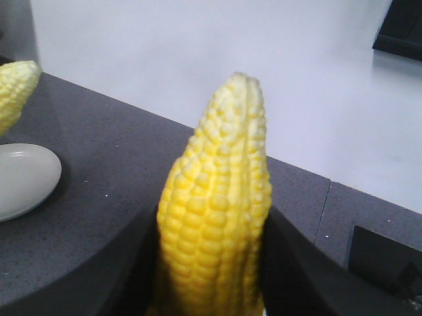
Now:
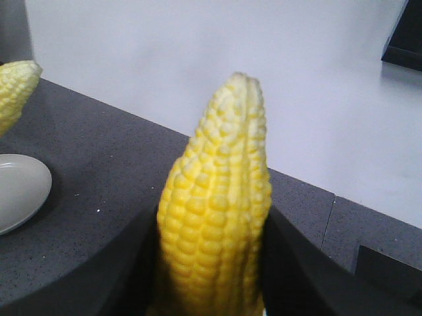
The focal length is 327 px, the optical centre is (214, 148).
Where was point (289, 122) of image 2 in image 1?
[287, 110]
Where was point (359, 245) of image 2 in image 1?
[354, 225]
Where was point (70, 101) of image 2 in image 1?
[75, 94]
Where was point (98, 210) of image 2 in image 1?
[106, 195]
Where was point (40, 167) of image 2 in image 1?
[50, 155]
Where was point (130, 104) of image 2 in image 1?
[133, 97]
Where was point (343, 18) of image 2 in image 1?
[337, 10]
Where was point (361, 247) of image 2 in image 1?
[355, 227]
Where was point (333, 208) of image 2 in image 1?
[329, 192]
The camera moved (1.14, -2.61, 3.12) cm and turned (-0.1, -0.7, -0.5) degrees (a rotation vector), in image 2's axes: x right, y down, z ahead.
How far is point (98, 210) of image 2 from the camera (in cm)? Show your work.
In image 1: (106, 195)
Lens distortion: small
Corrected for the turn = (106, 195) rotated by (0.1, 0.7, 0.5) degrees = (110, 193)
Shift in y = 193 - 210 = -17 px
Pixels from centre = 193 - 148 = 45 px
Depth = (focal length · move down - pixels from centre · move ahead) / shift = (327 · (-2.61) - 45 · 3.12) / (-17) = (-853.47 - 140.4) / (-17) = -993.87 / (-17) = 58.5 cm
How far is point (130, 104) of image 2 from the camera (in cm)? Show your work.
In image 1: (133, 97)
Lens distortion: small
Corrected for the turn = (133, 97) rotated by (0.1, 0.7, 0.5) degrees = (138, 96)
Shift in x = 138 - 130 = 8 px, too small to triangulate
Depth by eye ≈ 82.1 cm
